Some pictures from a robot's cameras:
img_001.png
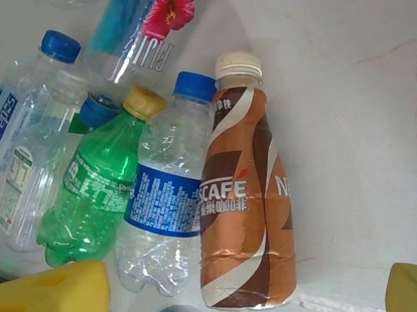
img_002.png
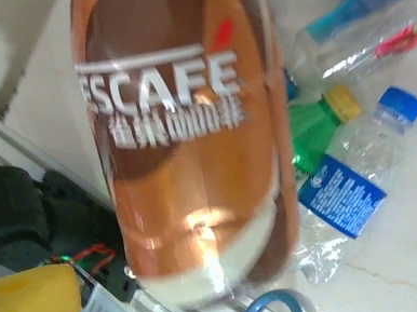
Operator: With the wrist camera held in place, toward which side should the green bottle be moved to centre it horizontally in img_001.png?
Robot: right
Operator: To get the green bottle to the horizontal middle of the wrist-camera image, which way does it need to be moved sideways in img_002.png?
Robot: left
